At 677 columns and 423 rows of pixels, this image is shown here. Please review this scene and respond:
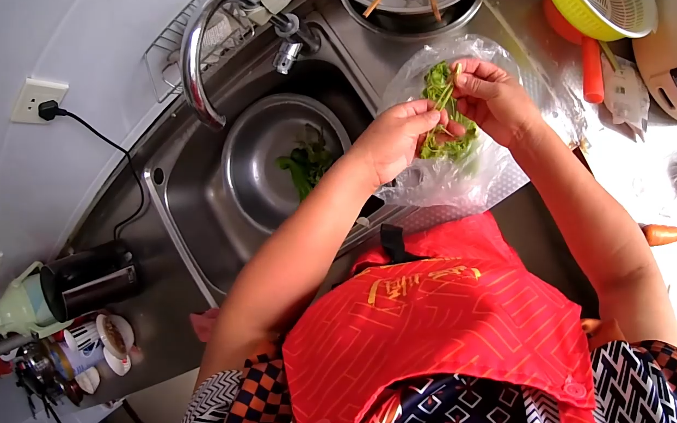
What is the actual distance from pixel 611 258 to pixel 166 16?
2.158 ft

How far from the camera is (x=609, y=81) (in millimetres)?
420

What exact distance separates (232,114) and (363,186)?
49.7 cm

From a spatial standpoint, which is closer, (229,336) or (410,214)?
(229,336)

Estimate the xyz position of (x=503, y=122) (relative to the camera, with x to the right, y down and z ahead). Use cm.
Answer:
(18.6, -9.9, 33.7)

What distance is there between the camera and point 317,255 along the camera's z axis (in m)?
0.353

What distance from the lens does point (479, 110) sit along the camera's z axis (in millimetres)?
386

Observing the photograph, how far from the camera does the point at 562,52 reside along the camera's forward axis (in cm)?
45.9

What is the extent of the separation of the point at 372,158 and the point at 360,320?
175mm

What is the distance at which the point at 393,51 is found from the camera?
1.951 ft

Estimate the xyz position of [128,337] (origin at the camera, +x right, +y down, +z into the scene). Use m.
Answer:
(-0.598, 0.363, 0.761)

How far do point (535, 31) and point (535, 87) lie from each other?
117mm

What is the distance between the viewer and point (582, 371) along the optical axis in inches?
6.45

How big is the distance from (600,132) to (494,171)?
0.269m

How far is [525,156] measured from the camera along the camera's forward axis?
0.342 m

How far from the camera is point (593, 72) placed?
367 mm

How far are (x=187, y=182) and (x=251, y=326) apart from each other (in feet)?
1.901

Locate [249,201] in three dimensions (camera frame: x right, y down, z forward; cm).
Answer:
(-21.2, -2.1, 78.3)

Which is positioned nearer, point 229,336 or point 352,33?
point 229,336

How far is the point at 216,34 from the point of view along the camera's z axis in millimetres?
379
